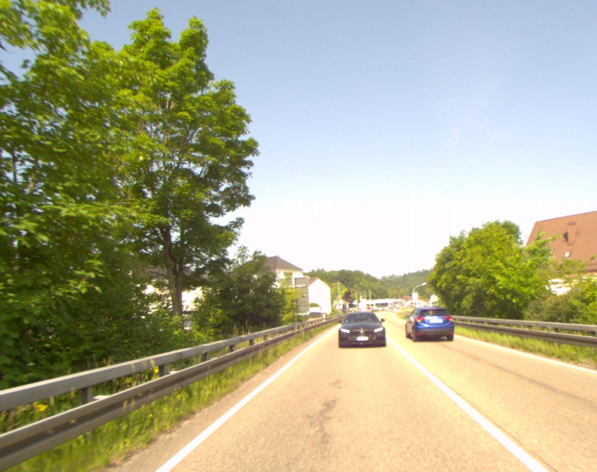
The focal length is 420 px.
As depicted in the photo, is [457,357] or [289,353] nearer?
[457,357]

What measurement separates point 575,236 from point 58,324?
152ft

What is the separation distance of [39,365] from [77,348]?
694 mm

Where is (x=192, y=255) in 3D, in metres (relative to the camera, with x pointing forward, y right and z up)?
(14.44, -3.35, -0.72)

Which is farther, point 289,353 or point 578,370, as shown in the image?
point 289,353

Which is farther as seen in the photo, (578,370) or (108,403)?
(578,370)

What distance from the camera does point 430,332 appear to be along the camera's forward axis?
15.5 metres

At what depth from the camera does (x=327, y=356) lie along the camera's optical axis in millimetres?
14493

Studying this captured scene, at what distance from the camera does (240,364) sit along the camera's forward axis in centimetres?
960

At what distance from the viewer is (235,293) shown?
20519 millimetres

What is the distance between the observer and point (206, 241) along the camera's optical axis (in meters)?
15.6

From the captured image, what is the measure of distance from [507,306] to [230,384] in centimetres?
1701

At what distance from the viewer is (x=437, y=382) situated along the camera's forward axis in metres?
8.38

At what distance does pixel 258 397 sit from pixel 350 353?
24.8 feet

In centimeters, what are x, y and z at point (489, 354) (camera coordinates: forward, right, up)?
(1271, 624, -380)

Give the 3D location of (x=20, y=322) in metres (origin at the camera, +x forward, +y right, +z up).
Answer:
(6.46, -3.92, -1.29)

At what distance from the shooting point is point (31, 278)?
21.7 feet

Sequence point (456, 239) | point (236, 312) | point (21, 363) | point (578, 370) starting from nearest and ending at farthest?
point (21, 363) → point (578, 370) → point (236, 312) → point (456, 239)

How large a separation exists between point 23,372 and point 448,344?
14.7m

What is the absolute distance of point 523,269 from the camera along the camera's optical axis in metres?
18.5

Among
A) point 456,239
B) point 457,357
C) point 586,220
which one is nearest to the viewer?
point 457,357

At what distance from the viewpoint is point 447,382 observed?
8.29 m

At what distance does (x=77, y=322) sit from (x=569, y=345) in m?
11.7
